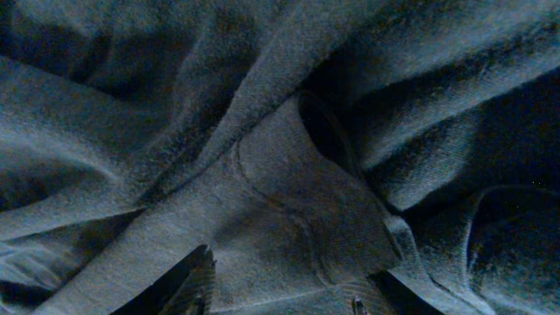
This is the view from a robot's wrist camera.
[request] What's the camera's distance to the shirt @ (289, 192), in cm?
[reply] 8 centimeters
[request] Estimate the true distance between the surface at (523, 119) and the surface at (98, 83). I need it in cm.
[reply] 14 centimeters
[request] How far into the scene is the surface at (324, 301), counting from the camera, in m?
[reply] 0.11 meters
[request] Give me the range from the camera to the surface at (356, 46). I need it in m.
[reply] 0.07 meters
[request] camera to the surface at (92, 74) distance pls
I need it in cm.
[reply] 11 centimeters
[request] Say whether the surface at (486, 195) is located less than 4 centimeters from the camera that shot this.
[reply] no
